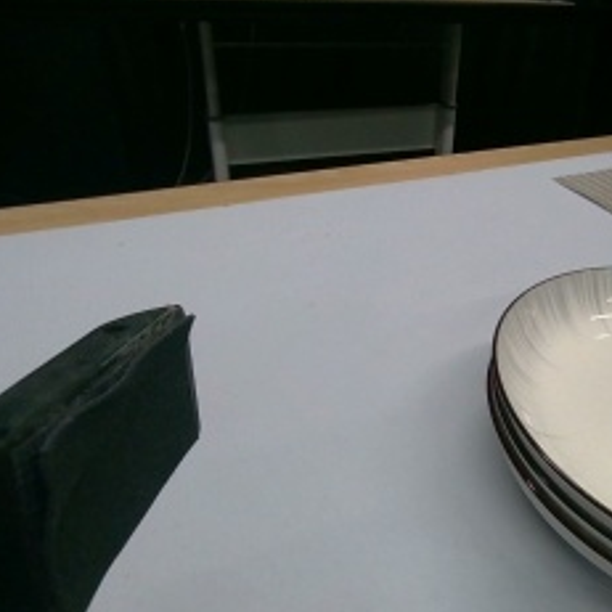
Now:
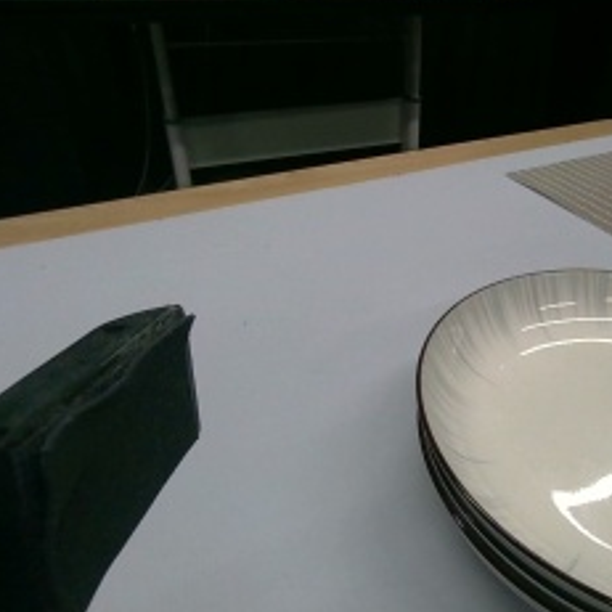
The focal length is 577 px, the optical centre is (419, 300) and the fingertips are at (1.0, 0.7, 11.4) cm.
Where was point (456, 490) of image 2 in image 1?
[536, 454]
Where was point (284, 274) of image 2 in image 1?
[346, 262]
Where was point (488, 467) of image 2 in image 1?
[558, 441]
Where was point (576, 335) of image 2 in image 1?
out of view
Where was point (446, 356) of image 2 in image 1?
[515, 340]
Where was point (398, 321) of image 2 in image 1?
[458, 309]
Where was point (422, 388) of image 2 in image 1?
[498, 365]
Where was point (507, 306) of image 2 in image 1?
[569, 297]
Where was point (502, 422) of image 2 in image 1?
[567, 403]
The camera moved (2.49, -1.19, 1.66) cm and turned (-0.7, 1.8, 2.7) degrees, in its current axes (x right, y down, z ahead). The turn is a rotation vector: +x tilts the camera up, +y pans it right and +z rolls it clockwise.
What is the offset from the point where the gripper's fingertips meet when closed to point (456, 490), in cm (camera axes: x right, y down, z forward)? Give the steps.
In image 1: (536, 454)
Lens distortion: small
Without the rotation = (536, 454) rotated by (0.7, -1.8, -2.7) degrees = (524, 440)
Parallax in x = 524 - 456 = 68 px
Pixels from centre = 524 - 419 = 105 px
Depth = (focal length * move right - pixels from centre * move ahead) / parallax = (577 * 2.49 - 105 * 1.66) / 68 = (1436.73 - 174.3) / 68 = 1262.43 / 68 = 18.6 cm
Right of the camera = (x - centre x) * depth / focal length = (456 - 419) * 18.6 / 577 = 1.2 cm
Down from the camera = (y - centre y) * depth / focal length = (490 - 300) * 18.6 / 577 = 6.1 cm
Offset = (right, down, depth) - fingertips = (1.2, 6.1, 18.6) - (1.0, 0.7, 11.4) = (0.2, 5.4, 7.2) cm
Would the fingertips close on that exact spot? no
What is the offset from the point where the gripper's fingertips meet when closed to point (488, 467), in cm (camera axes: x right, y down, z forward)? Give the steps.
In image 1: (558, 441)
Lens distortion: small
Without the rotation = (558, 441) rotated by (0.7, -1.8, -2.7) degrees = (545, 426)
Parallax in x = 545 - 488 = 57 px
Pixels from centre = 545 - 419 = 126 px
Depth = (focal length * move right - pixels from centre * move ahead) / parallax = (577 * 2.49 - 126 * 1.66) / 57 = (1436.73 - 209.16) / 57 = 1227.57 / 57 = 21.5 cm
Right of the camera = (x - centre x) * depth / focal length = (488 - 419) * 21.5 / 577 = 2.6 cm
Down from the camera = (y - centre y) * depth / focal length = (467 - 300) * 21.5 / 577 = 6.2 cm
Offset = (right, down, depth) - fingertips = (2.6, 6.2, 21.5) - (1.0, 0.7, 11.4) = (1.6, 5.5, 10.1) cm
Would the fingertips close on that exact spot? no
